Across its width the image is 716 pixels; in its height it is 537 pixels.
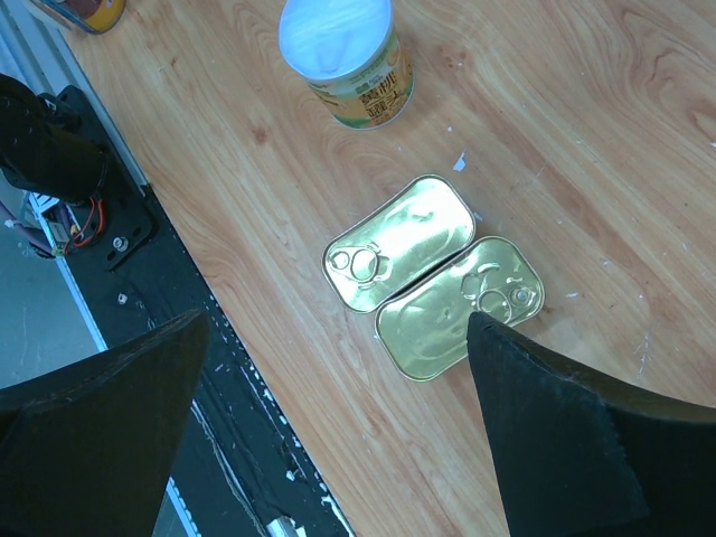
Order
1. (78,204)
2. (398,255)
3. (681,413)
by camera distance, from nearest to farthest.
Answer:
(681,413)
(398,255)
(78,204)

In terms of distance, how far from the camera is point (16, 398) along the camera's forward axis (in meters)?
0.08

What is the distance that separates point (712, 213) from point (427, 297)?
0.608 feet

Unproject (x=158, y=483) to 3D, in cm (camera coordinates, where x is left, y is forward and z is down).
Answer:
(5.2, 11.4, 5.8)

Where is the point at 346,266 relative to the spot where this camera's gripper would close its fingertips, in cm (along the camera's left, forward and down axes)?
(-0.1, 13.9, -1.9)

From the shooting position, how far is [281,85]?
0.38 meters

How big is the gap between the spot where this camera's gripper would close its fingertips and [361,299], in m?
0.14

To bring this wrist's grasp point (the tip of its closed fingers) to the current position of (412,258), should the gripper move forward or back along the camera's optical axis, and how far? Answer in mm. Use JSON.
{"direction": "forward", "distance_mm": 127}

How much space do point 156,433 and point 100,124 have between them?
0.42 meters

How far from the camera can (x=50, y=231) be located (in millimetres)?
439

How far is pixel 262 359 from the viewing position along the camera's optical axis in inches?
13.96

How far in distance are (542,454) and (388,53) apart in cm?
25.4

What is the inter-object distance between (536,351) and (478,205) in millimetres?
224

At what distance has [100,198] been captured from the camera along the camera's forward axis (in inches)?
16.11

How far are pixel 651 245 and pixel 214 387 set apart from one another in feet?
1.12

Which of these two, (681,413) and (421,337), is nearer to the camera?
(681,413)

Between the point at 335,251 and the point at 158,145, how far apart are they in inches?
9.30

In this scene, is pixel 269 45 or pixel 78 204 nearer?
pixel 269 45

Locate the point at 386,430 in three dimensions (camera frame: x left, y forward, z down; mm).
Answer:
(-23, 318, 121)

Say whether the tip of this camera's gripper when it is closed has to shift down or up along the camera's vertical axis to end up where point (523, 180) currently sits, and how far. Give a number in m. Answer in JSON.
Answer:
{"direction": "up", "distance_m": 0.079}

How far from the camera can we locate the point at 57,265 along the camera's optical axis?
17.11 inches

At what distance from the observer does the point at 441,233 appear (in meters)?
0.27

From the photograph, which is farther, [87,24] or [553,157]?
[87,24]

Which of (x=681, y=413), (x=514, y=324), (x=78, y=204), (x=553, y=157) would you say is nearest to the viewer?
(x=681, y=413)

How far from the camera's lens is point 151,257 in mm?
399

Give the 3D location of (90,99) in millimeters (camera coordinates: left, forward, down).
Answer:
(275, 446, -173)

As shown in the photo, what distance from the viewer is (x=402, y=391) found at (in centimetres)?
31.7
